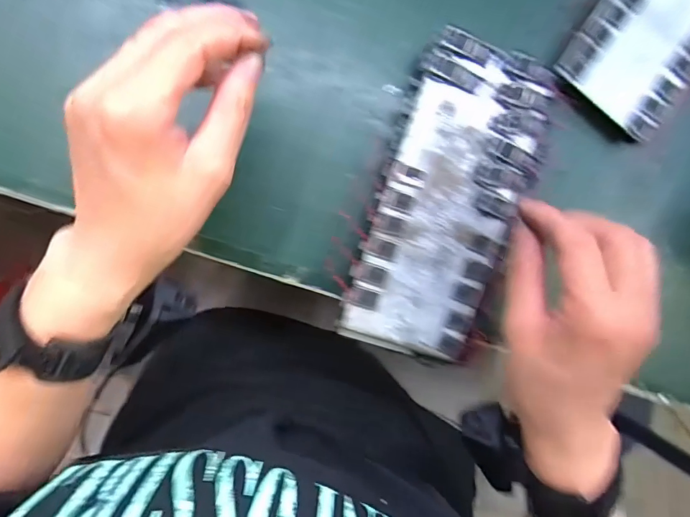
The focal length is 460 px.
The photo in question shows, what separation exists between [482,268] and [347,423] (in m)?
0.180

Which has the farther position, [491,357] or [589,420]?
[491,357]

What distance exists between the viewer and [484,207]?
0.986 feet

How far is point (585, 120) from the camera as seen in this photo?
36.6cm

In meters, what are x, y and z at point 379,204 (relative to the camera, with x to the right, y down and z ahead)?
(0.022, -0.035, 0.294)

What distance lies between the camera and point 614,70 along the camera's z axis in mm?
321

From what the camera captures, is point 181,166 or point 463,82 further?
point 463,82

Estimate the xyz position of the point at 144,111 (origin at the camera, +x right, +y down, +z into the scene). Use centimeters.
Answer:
(-8.2, -6.0, 18.8)

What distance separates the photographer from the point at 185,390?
16.10 inches

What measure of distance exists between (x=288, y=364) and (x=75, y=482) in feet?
0.733

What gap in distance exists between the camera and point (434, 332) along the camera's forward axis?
304 millimetres

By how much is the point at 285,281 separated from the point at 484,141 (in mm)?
161

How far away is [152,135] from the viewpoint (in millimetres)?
193

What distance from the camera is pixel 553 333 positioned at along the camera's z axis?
0.801ft

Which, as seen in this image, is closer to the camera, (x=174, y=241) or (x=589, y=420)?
(x=174, y=241)

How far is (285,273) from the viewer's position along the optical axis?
1.040 feet

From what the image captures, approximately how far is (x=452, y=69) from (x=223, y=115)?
15.1 cm

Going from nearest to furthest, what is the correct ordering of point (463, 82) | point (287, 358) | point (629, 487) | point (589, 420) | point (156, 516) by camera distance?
point (156, 516)
point (589, 420)
point (463, 82)
point (287, 358)
point (629, 487)

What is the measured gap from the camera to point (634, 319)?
23.5 centimetres

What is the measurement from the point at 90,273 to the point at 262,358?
0.232 meters

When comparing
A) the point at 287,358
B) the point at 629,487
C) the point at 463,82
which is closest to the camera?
the point at 463,82

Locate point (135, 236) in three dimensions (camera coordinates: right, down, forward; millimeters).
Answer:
(-98, -10, 215)

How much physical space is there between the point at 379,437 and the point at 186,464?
191mm
